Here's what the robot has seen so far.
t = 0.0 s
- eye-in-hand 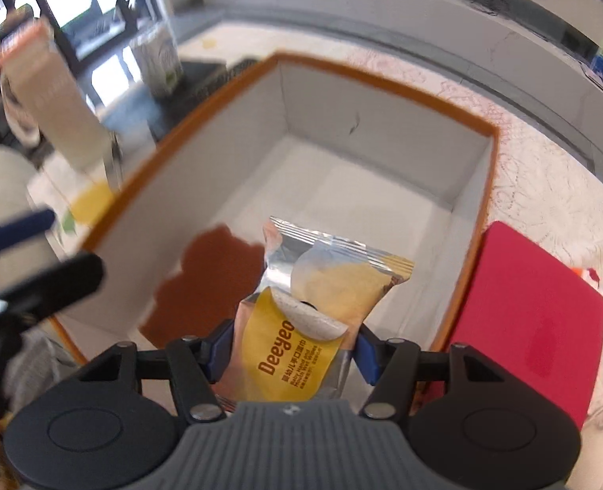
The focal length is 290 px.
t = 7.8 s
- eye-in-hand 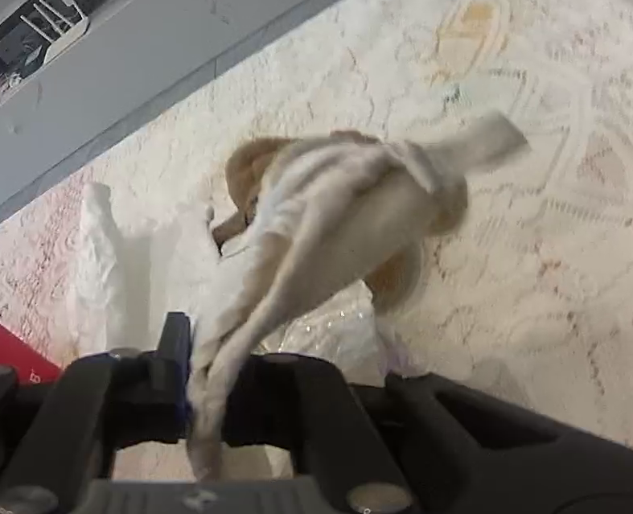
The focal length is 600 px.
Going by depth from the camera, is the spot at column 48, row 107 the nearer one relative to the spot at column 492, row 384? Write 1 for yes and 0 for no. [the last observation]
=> 0
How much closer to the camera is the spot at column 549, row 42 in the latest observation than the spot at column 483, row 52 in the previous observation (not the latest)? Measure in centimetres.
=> 68.4 centimeters
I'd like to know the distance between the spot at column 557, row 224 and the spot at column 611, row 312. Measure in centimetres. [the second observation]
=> Approximately 5.9 centimeters
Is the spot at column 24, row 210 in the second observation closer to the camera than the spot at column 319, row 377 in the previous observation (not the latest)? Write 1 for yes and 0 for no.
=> 0
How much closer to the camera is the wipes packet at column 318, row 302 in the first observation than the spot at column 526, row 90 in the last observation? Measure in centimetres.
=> 23.3 centimeters
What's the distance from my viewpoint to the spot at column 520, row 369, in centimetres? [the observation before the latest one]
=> Approximately 10.9 centimeters
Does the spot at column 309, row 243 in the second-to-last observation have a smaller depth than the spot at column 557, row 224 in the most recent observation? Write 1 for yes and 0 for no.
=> 1
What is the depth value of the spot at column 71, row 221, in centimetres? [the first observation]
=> Approximately 31.4 centimeters
